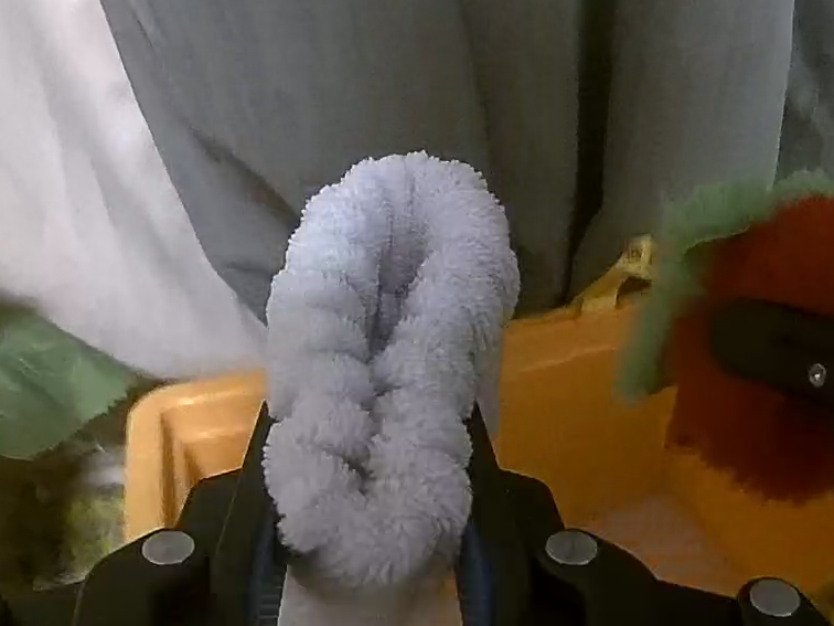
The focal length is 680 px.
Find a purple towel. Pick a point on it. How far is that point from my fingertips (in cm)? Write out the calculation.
Where the fingertips would meet: pixel (366, 425), depth ≈ 13.1 cm
Purple towel: pixel (377, 371), depth ≈ 10.2 cm
Forward = object depth − fingertip depth = 10.2 − 13.1 = -2.9 cm
Right of the fingertips ≈ 0.2 cm
Down from the fingertips ≈ -1.6 cm
Total distance = √(forward² + right² + down²) = √((-2.9)² + 0.2² + (-1.6)²) = 3.3 cm
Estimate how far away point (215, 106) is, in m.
0.283
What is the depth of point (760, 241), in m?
0.135
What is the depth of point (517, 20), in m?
0.263
